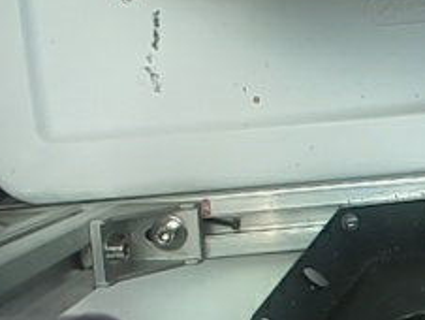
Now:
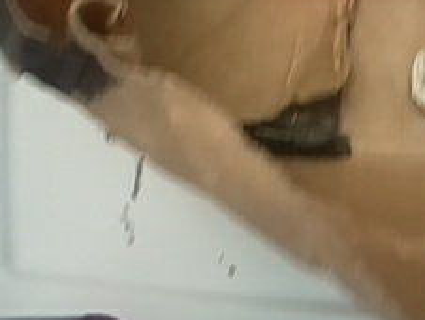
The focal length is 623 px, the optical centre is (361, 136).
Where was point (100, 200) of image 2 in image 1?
[125, 50]
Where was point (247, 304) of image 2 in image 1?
[279, 117]
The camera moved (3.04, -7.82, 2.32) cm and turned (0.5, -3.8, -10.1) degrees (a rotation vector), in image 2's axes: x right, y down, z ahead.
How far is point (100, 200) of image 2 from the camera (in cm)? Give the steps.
Same point in image 1: (125, 50)
Lens distortion: small
With the camera's turn undone = (125, 50) rotated by (-0.5, 3.8, 10.1) degrees = (189, 22)
Disparity in y = 22 - 200 = -178 px
Pixels from centre = 22 - 136 = -114 px
Depth = (focal length * move down - pixels from centre * move ahead) / disparity = (623 * (-7.82) - (-114) * 2.32) / (-178) = (-4871.86 - (-264.48)) / (-178) = -4607.38 / (-178) = 25.9 cm
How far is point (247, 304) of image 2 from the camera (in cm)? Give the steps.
Same point in image 1: (279, 117)
Lens distortion: small
With the camera's turn undone = (279, 117) rotated by (-0.5, 3.8, 10.1) degrees = (325, 112)
Disparity in y = 112 - 304 = -192 px
Pixels from centre = 112 - 136 = -24 px
Depth = (focal length * move down - pixels from centre * move ahead) / disparity = (623 * (-7.82) - (-24) * 2.32) / (-192) = (-4871.86 - (-55.68)) / (-192) = -4816.18 / (-192) = 25.1 cm
